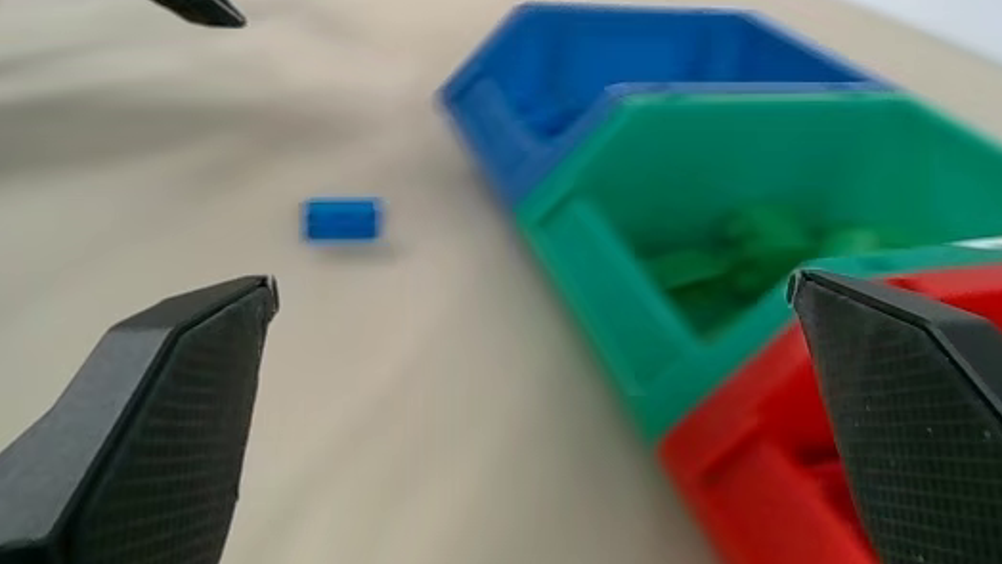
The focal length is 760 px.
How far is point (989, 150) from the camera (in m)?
0.290
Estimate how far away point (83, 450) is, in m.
0.061
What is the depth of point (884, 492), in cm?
8.1
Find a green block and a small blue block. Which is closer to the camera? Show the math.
Green block: pixel (662, 308), depth ≈ 22.9 cm
Small blue block: pixel (327, 218), depth ≈ 31.0 cm
Compare the depths: 22.9 < 31.0
Answer: green block
